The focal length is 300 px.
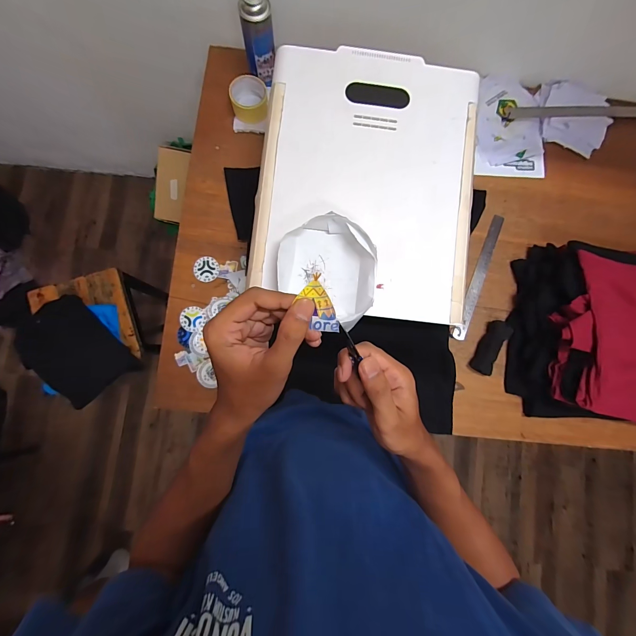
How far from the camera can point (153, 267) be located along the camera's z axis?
1.438 metres

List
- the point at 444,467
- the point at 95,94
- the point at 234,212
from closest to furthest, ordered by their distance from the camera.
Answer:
the point at 444,467 → the point at 234,212 → the point at 95,94

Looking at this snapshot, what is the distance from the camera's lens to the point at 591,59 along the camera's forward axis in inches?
28.67

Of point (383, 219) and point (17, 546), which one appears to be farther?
point (17, 546)

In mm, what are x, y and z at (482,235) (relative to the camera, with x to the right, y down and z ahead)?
(403, -201, 743)

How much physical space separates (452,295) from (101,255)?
1.622m

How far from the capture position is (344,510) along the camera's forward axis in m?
0.314

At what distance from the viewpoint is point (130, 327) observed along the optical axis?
936mm

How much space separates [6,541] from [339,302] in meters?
1.805

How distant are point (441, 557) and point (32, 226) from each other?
210.7 centimetres

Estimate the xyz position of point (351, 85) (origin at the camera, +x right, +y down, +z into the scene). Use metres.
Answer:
(0.063, -0.443, 0.580)

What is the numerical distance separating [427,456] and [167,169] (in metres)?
1.274

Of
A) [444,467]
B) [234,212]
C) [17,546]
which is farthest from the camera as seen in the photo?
[17,546]

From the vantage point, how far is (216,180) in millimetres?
718

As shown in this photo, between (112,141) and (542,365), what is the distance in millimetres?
2072

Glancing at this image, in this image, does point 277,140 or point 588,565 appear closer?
point 277,140

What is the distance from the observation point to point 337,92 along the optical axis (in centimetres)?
57.6

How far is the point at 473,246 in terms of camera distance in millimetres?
739

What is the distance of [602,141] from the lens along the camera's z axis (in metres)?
0.758

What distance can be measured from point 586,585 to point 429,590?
6.655ft

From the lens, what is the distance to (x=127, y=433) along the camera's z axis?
4.706 ft

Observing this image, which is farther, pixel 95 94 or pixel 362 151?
pixel 95 94

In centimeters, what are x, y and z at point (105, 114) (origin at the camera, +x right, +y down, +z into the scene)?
(-105.7, -100.9, 150.9)
